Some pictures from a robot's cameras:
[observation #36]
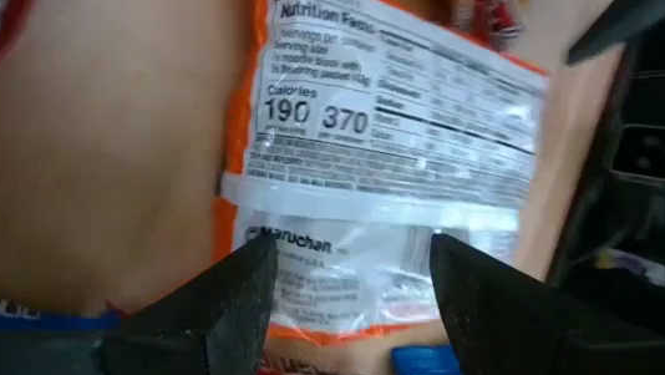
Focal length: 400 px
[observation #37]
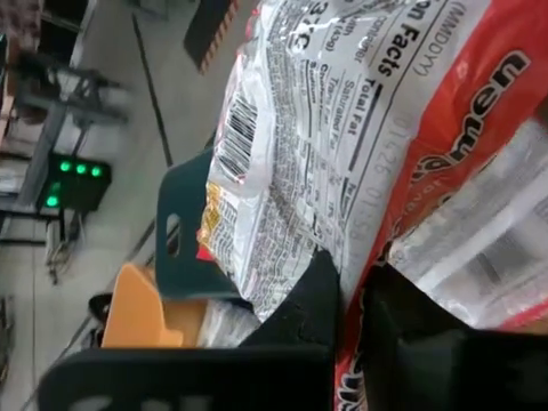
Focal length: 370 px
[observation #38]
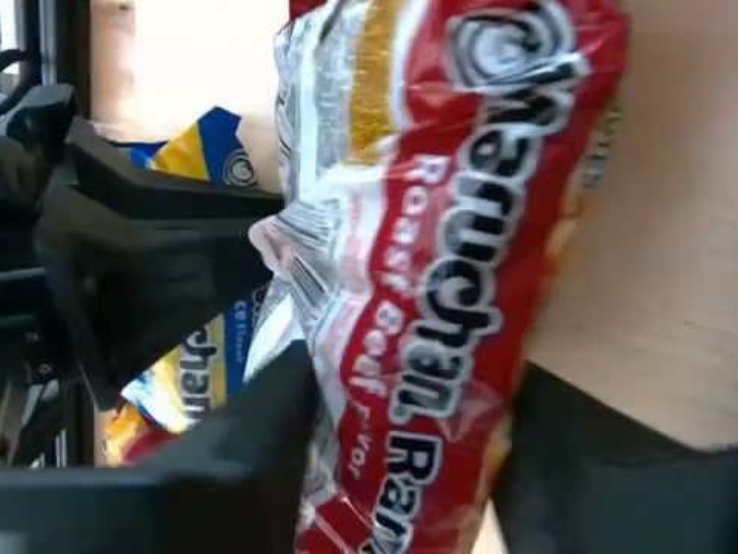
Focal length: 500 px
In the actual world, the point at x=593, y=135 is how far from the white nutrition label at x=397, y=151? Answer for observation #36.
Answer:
29.6 cm
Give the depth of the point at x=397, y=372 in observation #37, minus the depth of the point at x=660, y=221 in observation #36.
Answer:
-23.8 cm
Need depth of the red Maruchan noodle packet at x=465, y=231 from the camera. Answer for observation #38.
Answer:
7.8 cm
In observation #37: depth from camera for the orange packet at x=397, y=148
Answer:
7.4 cm
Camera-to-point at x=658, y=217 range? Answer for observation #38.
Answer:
9.1 cm
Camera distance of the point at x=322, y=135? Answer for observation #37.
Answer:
8.7 cm
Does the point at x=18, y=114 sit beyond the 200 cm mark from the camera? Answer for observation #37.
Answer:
Yes
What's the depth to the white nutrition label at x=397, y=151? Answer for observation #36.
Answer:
11.5 cm
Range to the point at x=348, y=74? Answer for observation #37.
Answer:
7.9 cm
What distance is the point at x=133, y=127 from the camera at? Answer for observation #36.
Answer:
10.2 cm
